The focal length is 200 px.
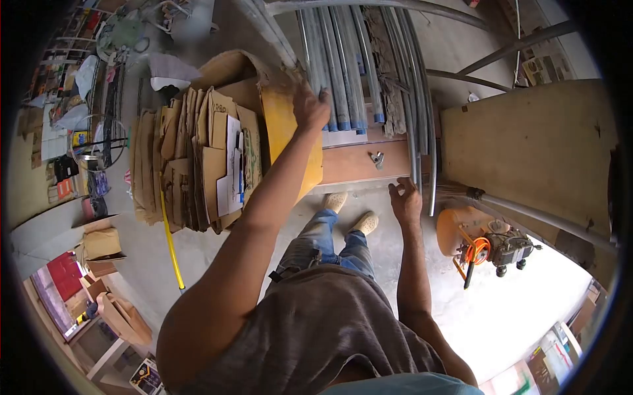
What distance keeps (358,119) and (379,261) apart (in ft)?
4.12

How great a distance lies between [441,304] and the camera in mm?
1505

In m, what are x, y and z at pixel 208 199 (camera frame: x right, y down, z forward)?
(-0.212, 0.005, 0.363)

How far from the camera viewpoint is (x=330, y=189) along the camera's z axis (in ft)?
4.02

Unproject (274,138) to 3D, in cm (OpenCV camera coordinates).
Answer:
(-14.0, -19.6, 65.4)

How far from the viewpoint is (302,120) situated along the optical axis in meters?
0.45

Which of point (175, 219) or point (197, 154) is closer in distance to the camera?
point (197, 154)

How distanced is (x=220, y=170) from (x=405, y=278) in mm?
505

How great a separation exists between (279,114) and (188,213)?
0.44 meters

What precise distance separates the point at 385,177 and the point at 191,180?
1.00 m

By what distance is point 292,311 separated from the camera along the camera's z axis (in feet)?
0.77

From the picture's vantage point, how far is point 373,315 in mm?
267

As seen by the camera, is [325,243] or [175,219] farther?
[325,243]

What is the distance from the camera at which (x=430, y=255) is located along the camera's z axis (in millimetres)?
1399

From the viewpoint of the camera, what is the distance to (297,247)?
68.0cm

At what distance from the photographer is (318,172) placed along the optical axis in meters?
1.05

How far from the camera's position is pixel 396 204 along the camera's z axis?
1.600 ft

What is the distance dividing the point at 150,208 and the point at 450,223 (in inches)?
56.68

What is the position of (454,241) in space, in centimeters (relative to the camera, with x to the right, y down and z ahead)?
(82.9, 27.3, 98.8)

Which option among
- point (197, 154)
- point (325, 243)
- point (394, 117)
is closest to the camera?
point (197, 154)

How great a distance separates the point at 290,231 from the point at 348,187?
56.3 cm

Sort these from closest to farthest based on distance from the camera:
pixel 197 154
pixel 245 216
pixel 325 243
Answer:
pixel 245 216, pixel 197 154, pixel 325 243
